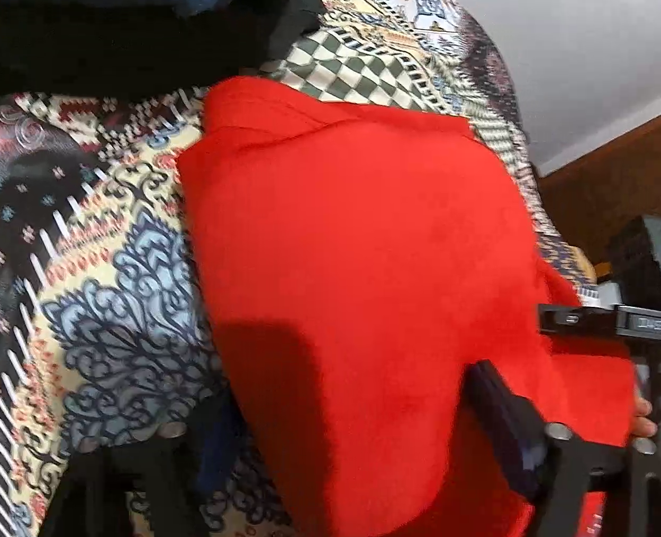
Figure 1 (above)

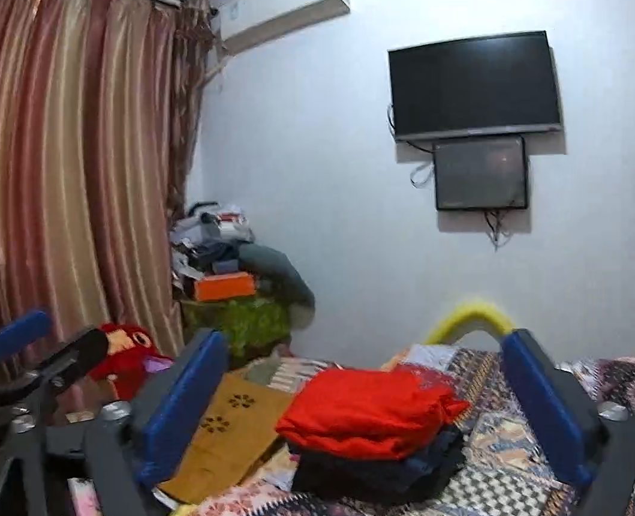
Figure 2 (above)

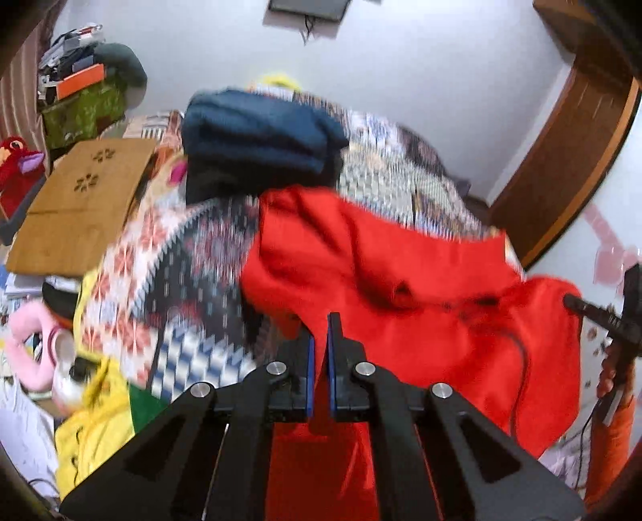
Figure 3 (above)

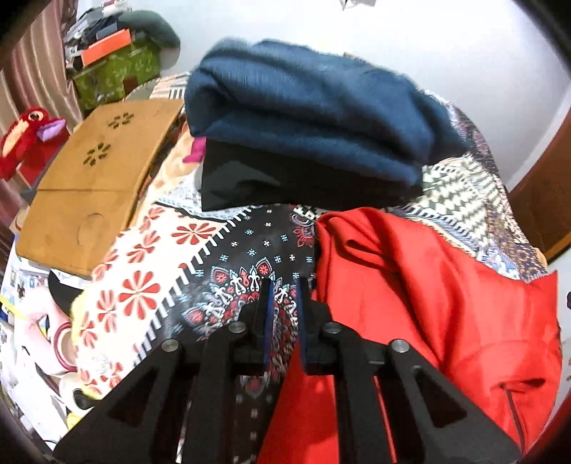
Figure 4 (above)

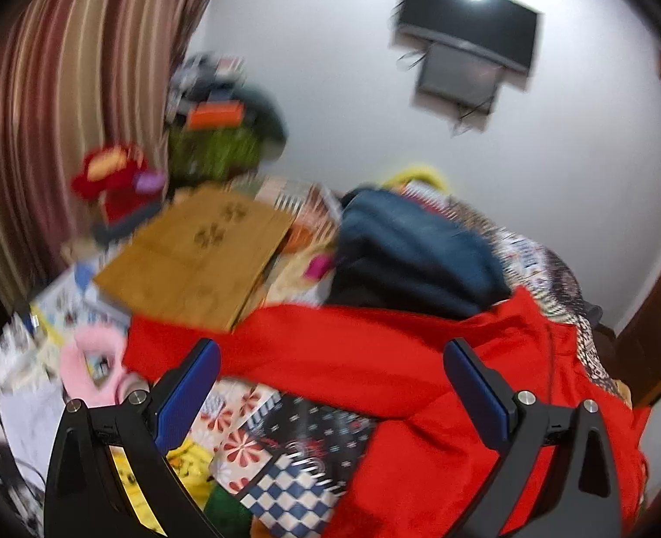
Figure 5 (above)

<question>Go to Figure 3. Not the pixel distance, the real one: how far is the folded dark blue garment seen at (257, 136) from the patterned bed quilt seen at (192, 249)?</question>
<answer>approximately 18.0 cm</answer>
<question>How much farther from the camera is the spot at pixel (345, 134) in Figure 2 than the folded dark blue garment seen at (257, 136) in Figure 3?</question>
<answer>141.9 cm</answer>
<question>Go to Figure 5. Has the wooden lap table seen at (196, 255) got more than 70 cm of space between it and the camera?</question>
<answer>no</answer>
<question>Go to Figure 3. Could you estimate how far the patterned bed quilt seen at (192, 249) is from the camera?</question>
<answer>approximately 26.6 cm</answer>
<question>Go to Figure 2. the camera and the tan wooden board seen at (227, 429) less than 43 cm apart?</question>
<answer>no</answer>
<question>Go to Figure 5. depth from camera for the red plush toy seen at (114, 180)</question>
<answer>approximately 60.3 cm</answer>
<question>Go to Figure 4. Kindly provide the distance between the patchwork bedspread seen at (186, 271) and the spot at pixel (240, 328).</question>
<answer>approximately 10.0 cm</answer>
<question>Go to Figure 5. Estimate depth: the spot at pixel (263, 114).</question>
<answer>approximately 125.0 cm</answer>
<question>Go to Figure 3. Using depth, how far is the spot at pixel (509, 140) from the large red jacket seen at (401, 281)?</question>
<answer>approximately 221.2 cm</answer>
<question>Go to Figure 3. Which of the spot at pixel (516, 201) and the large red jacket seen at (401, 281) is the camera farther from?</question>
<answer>the spot at pixel (516, 201)</answer>
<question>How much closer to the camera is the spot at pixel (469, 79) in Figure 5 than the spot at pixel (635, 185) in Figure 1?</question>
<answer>26.4 cm</answer>
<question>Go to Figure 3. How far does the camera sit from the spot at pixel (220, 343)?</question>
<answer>approximately 22.0 cm</answer>
